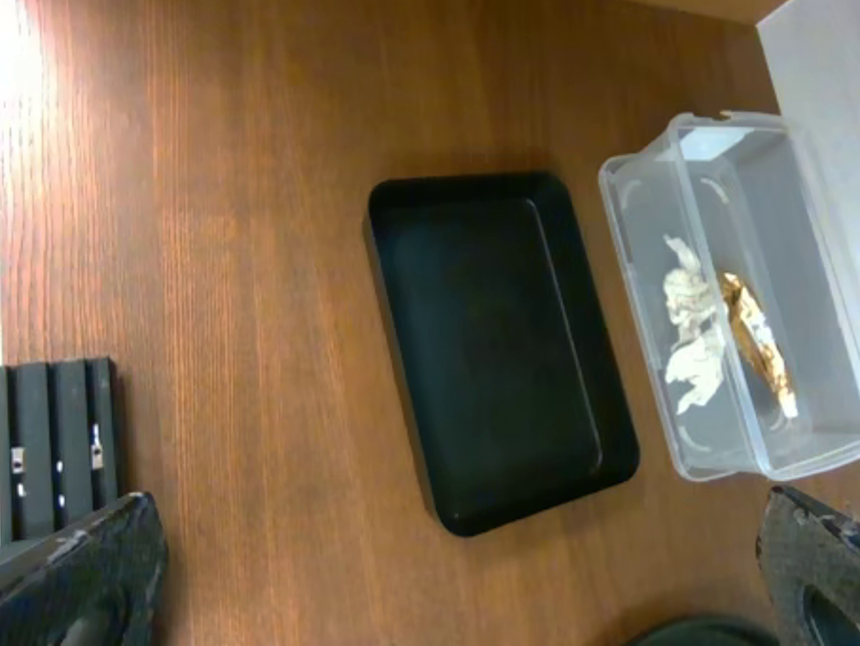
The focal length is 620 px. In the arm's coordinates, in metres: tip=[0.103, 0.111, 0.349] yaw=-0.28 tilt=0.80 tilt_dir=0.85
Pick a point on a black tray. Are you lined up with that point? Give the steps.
Black tray: at (501, 351)
Where the gripper would land if lowered vertically: (247, 476)
Error right in the picture ≈ 0.192 m
Error up in the picture ≈ 0.102 m
Picture right, in the arm's axes = (cos(yaw), sin(yaw)) = (cos(-0.28), sin(-0.28)) = (0.961, -0.276)
Picture up, in the arm's axes = (-sin(yaw), cos(yaw)) = (0.276, 0.961)
Move = error right × picture right + error up × picture up = 0.192 × (0.961, -0.276) + 0.102 × (0.276, 0.961) = (0.213, 0.045) m
Target = tip + move = (0.103, 0.111) + (0.213, 0.045) = (0.316, 0.156) m
Distance to move = √(0.213² + 0.045²) = 0.218 m
Lined up (within 0.02 m)? 0.218 ≥ 0.02, so no
